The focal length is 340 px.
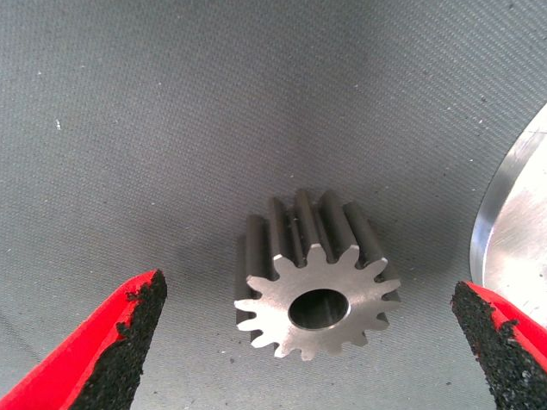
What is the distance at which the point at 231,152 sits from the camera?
8.5cm

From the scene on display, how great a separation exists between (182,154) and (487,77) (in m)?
0.077

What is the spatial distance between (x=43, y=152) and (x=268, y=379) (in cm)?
11.6

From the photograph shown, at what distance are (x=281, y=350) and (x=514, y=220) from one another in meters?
0.078

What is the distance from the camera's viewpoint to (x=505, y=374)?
72mm

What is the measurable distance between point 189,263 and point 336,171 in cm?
5.2

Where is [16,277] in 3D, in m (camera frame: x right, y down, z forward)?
(-0.078, 0.022, 0.102)

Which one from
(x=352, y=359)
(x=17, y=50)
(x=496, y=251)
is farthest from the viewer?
(x=352, y=359)

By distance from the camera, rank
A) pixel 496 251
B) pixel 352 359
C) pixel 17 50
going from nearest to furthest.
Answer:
pixel 17 50, pixel 496 251, pixel 352 359

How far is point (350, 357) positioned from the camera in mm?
135

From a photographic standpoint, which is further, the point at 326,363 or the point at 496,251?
the point at 326,363

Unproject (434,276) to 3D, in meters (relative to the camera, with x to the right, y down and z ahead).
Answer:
(0.055, 0.024, 0.113)

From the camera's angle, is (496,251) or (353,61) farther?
(496,251)

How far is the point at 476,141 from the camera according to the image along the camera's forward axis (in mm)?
88

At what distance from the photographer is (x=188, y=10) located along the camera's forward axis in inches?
2.73

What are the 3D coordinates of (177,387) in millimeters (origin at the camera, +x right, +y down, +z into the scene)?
(-40, 75, 137)

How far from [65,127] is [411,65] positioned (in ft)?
0.271

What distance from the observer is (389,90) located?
79 mm

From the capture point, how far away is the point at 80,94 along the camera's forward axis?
0.250 feet

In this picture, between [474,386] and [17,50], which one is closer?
[17,50]

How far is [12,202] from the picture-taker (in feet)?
0.291

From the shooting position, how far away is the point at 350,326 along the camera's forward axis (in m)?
0.088

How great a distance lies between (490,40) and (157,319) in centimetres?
10.9
